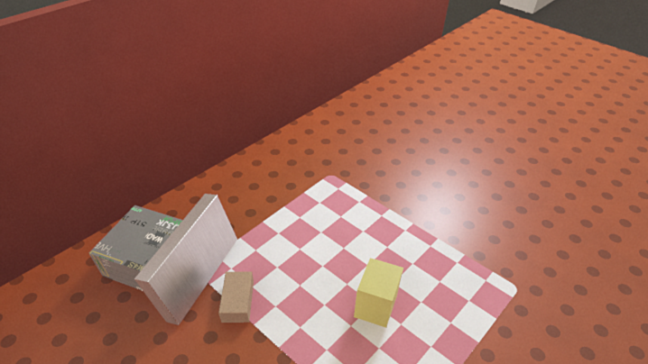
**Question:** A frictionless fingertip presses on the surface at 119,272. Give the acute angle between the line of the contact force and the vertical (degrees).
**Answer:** about 90°

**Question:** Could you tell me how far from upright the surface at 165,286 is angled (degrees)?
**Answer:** about 12°

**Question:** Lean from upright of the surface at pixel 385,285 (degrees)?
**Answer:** about 90°

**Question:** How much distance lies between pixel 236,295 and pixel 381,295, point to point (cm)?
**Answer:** about 17.6 cm

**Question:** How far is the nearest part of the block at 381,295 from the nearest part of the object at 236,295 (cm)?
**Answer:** about 12.8 cm

